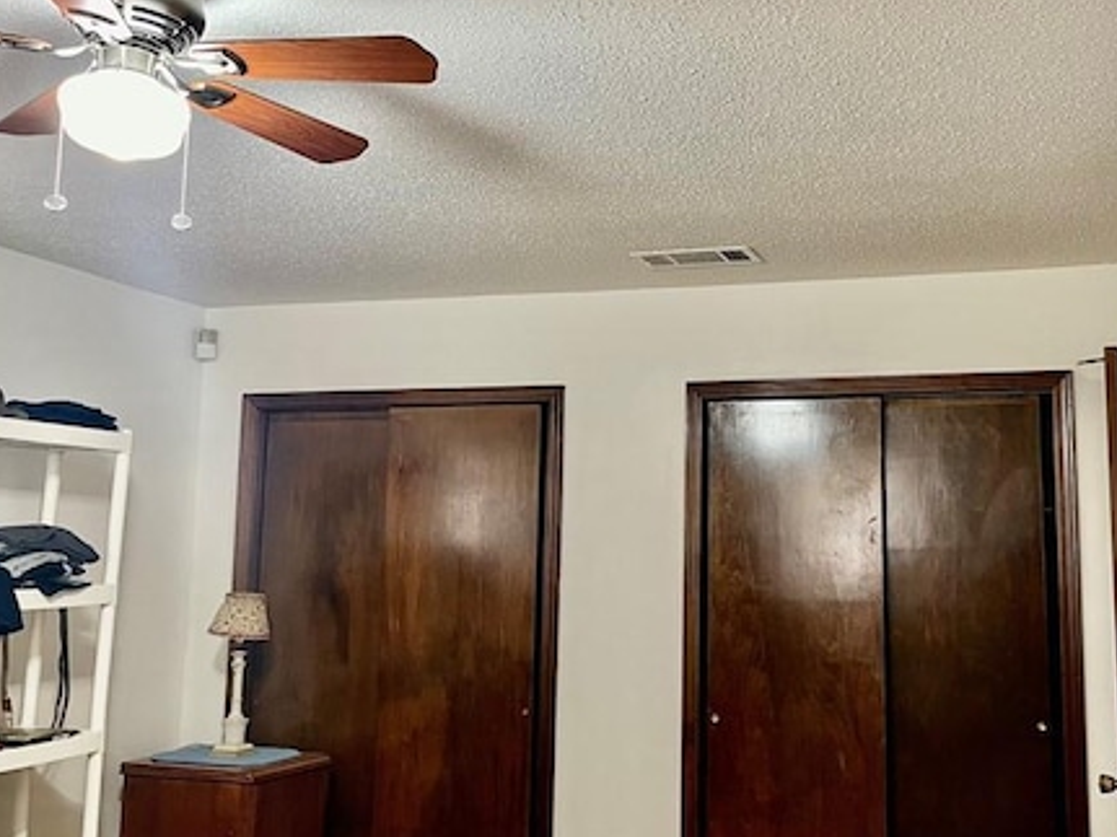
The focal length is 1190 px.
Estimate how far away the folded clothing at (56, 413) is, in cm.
359.4
